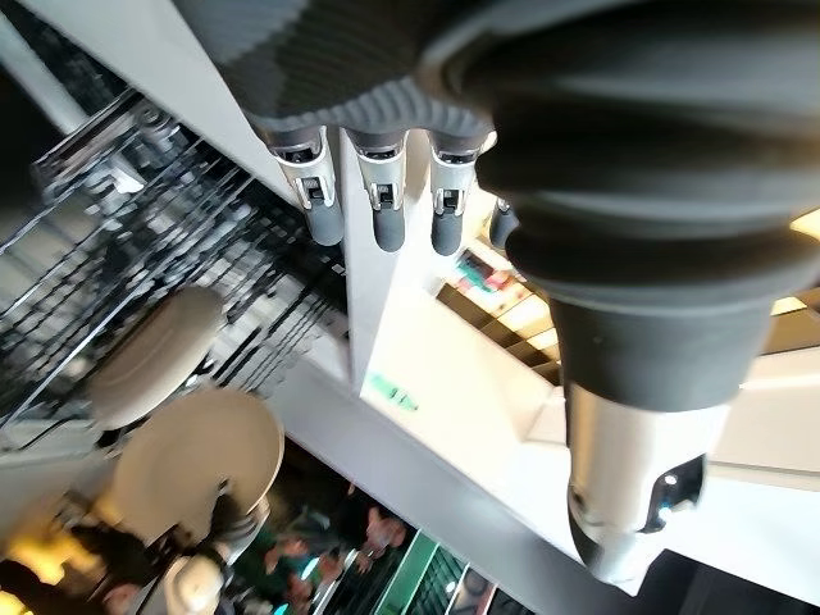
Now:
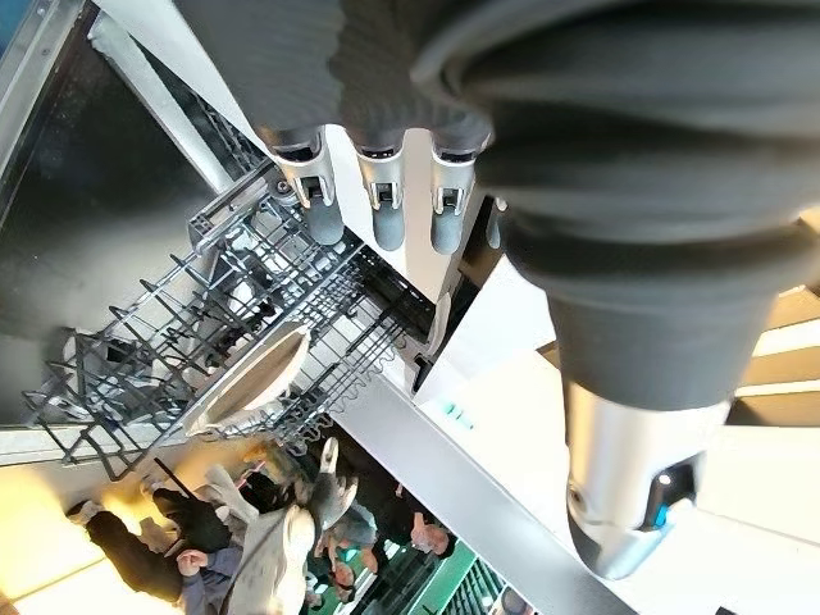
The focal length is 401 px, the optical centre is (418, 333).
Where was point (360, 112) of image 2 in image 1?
on the gripper
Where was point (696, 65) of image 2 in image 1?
on the gripper
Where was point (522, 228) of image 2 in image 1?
on the gripper
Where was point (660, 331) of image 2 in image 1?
on the gripper
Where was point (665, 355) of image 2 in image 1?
on the gripper
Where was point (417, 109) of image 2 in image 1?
on the gripper
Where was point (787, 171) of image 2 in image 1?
on the gripper
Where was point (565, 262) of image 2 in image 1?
on the gripper
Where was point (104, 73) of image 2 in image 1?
out of view
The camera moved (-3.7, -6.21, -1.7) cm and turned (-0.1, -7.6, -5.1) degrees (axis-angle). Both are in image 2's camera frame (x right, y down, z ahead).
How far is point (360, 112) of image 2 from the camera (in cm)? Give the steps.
Same point in image 1: it moves with the camera, so can't triangulate
Depth by eye ≈ 8.7 cm
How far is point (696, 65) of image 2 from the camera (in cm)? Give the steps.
Same point in image 1: it moves with the camera, so can't triangulate
Depth by eye ≈ 4.4 cm
